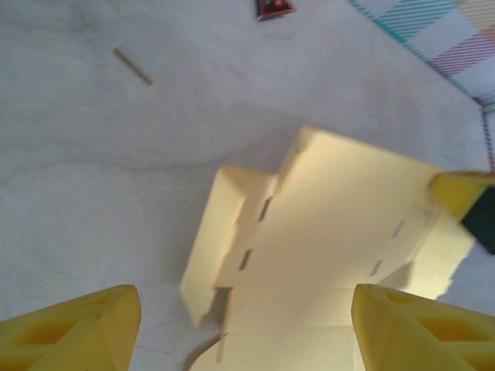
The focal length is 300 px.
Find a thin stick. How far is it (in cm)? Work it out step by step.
Pixel: (133, 67)
Edge pixels: (114, 49), (151, 84)
Apparent span = sqrt((151 - 114)**2 + (84 - 49)**2) = 51 px
True span ~ 4.1 cm
Distance from the camera = focal length * true span / apparent span = 300 * 4.1 / 51 = 24.1 cm
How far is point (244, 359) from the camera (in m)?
0.254
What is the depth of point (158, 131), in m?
0.258
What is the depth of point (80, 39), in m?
0.237
